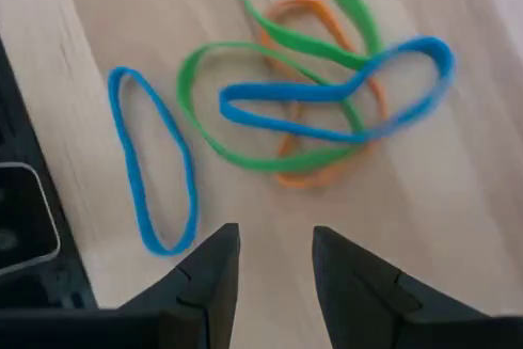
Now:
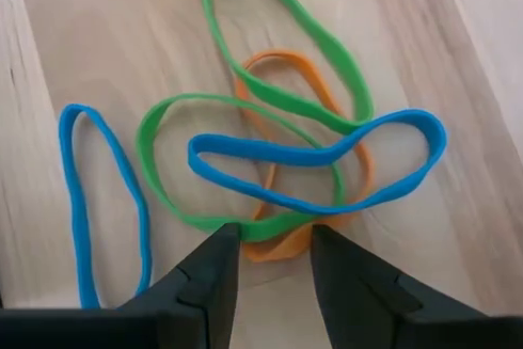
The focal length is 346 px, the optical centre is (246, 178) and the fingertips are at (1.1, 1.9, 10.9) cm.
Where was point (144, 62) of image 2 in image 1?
[177, 23]
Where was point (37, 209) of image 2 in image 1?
[96, 164]
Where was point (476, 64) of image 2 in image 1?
out of view
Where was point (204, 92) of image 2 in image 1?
[229, 40]
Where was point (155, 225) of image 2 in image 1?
[198, 166]
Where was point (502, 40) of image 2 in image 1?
out of view
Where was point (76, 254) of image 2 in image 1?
[134, 197]
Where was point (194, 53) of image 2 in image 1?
[221, 9]
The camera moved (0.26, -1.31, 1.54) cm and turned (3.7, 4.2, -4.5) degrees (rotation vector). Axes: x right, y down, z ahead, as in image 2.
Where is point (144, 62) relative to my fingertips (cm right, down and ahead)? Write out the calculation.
Match in image 1: (177, 23)
Lens distortion: small
With the camera's turn undone = (177, 23) rotated by (-3.7, -4.2, 4.5) degrees = (164, 41)
Shift in y = 41 - 62 = -21 px
Pixels from centre = 41 - 178 = -137 px
Depth = (focal length * move down - pixels from centre * move ahead) / shift = (346 * (-1.31) - (-137) * 1.54) / (-21) = (-453.26 - (-210.98)) / (-21) = -242.28 / (-21) = 11.5 cm
Right of the camera = (x - centre x) * depth / focal length = (144 - 246) * 11.5 / 346 = -3.4 cm
Down from the camera = (y - centre y) * depth / focal length = (62 - 178) * 11.5 / 346 = -3.9 cm
Offset = (right, down, depth) - fingertips = (-3.4, -3.9, 11.5) - (1.1, 1.9, 10.9) = (-4.5, -5.8, 0.6) cm
If I closed now, would that point be between the fingertips? no
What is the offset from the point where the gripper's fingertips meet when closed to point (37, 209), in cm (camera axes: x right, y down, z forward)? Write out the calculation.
Match in image 1: (96, 164)
Lens distortion: small
With the camera's turn undone = (96, 164) rotated by (-3.7, -4.2, 4.5) degrees = (66, 173)
Shift in y = 173 - 209 = -36 px
Pixels from centre = 173 - 178 = -5 px
Depth = (focal length * move down - pixels from centre * move ahead) / shift = (346 * (-1.31) - (-5) * 1.54) / (-36) = (-453.26 - (-7.7)) / (-36) = -445.56 / (-36) = 12.4 cm
Right of the camera = (x - centre x) * depth / focal length = (37 - 246) * 12.4 / 346 = -7.5 cm
Down from the camera = (y - centre y) * depth / focal length = (209 - 178) * 12.4 / 346 = 1.1 cm
Offset = (right, down, depth) - fingertips = (-7.5, 1.1, 12.4) - (1.1, 1.9, 10.9) = (-8.6, -0.8, 1.5) cm
If I closed now, would that point be between the fingertips? no
